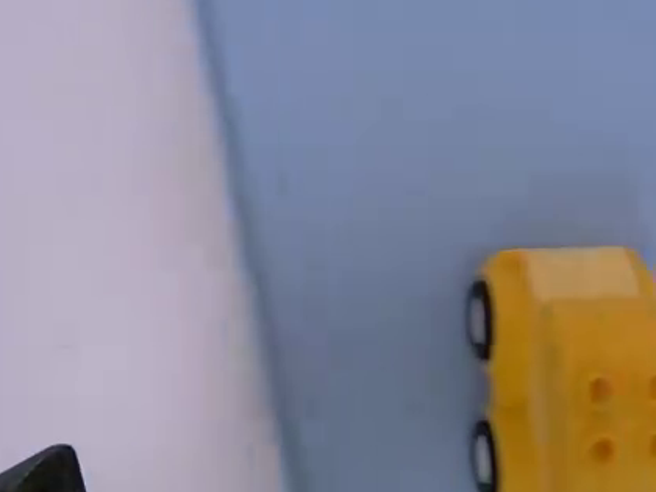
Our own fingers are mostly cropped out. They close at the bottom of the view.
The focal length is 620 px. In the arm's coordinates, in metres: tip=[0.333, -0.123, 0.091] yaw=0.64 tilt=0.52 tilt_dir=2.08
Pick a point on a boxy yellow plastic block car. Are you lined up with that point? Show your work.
Boxy yellow plastic block car: at (574, 444)
Spot straight below the gripper: (360, 370)
Offset right in the picture ≈ 0.059 m
Offset up in the picture ≈ -0.016 m
Picture right, in the arm's axes = (cos(yaw), sin(yaw)) = (cos(0.64), sin(0.64)) = (0.802, 0.597)
Picture up, in the arm's axes = (-sin(yaw), cos(yaw)) = (-0.597, 0.802)
Move = offset right × picture right + offset up × picture up = 0.059 × (0.802, 0.597) + (-0.016) × (-0.597, 0.802) = (0.057, 0.022) m
Target = tip + move = (0.333, -0.123) + (0.057, 0.022) = (0.390, -0.101) m
Length of the move = √(0.057² + 0.022²) = 0.061 m
Lined up (within 0.02 m)? 0.061 ≥ 0.02, so no
